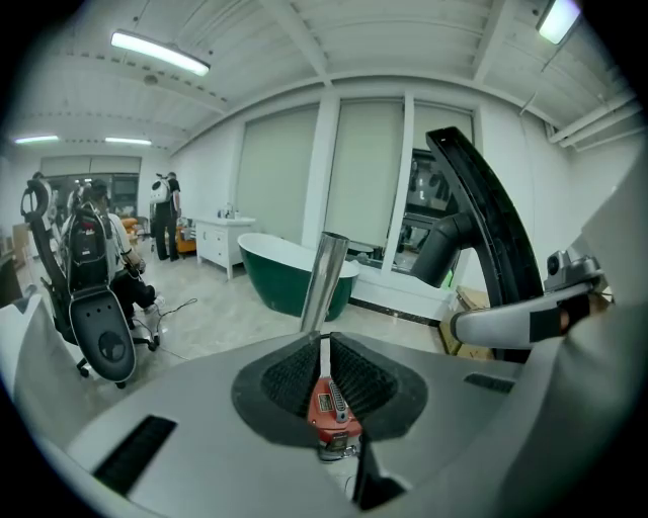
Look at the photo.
**Question:** Distance from camera: which is greater, the point at column 424, row 148 or the wand at column 326, row 278?
**Answer:** the point at column 424, row 148

**Question:** Distance from camera to the green bathtub at column 289, row 273 minus distance to the point at column 448, row 156: what is it (metres)?
**Answer:** roughly 1.08 metres

**Question:** Quick check: how far is the green bathtub at column 289, row 273 from the wand at column 326, row 278 (metres)?
**Answer:** roughly 1.10 metres

**Question:** What's farther from the viewpoint: the point at column 373, row 266 or the point at column 342, row 317?
**Answer:** the point at column 373, row 266

**Question:** Estimate depth: the point at column 316, row 204. In metres, please.
**Answer:** roughly 1.70 metres

**Question:** How far does the point at column 291, row 318 lie from the point of view of this shot (metres)?
**Answer:** roughly 1.36 metres

